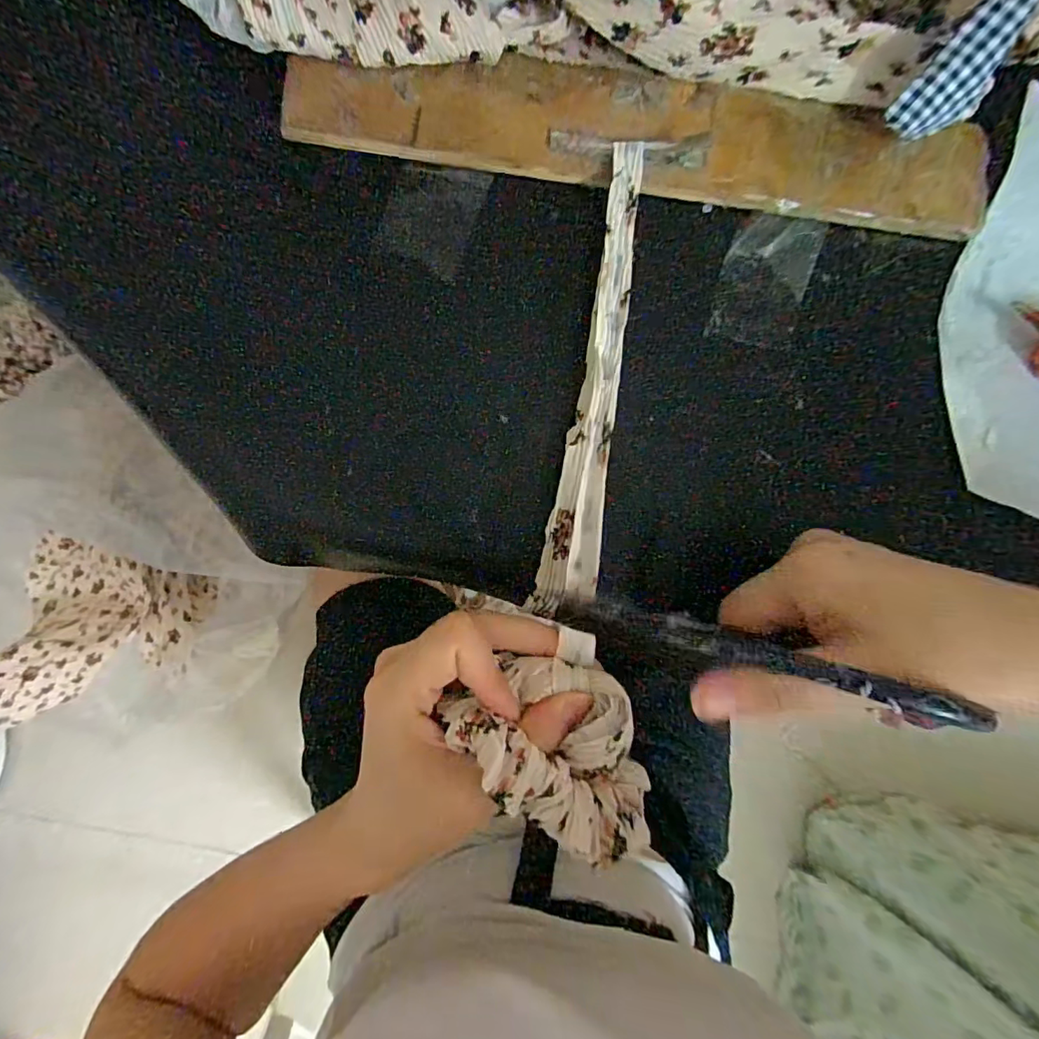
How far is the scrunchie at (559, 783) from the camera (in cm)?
20.7
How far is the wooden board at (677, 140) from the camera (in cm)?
26.0
